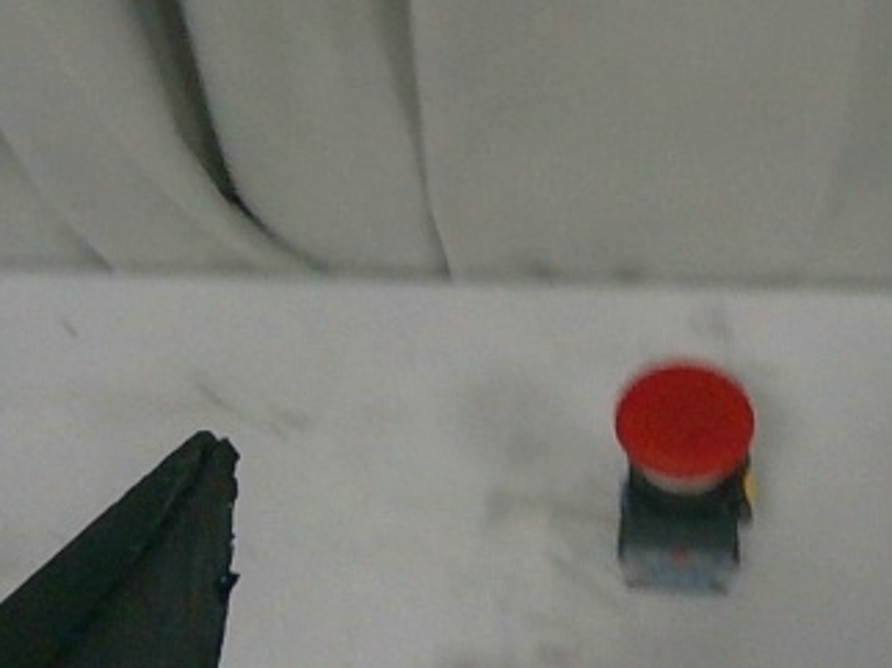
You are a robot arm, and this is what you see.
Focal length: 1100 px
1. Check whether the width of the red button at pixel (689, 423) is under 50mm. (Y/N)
Y.
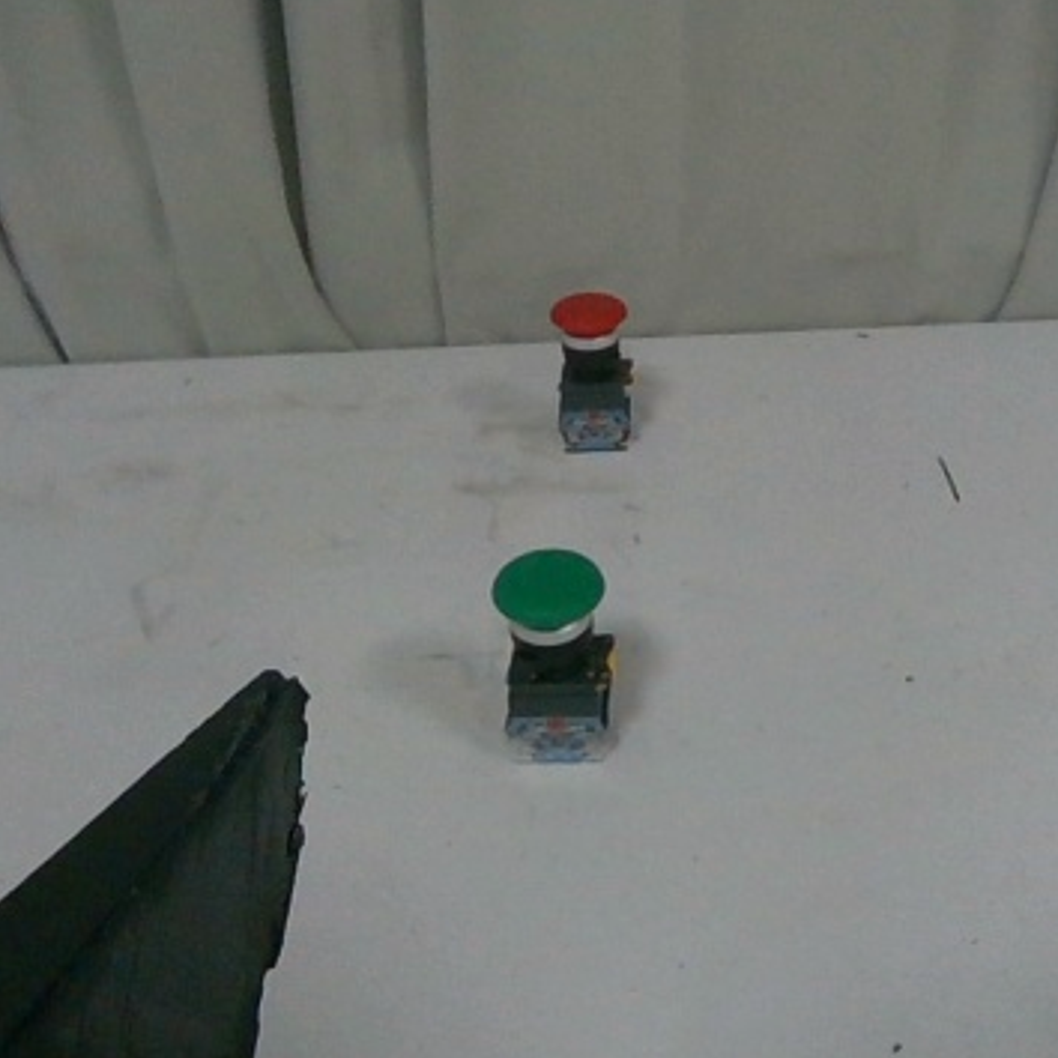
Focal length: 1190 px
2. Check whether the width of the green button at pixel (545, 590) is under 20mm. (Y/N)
N.
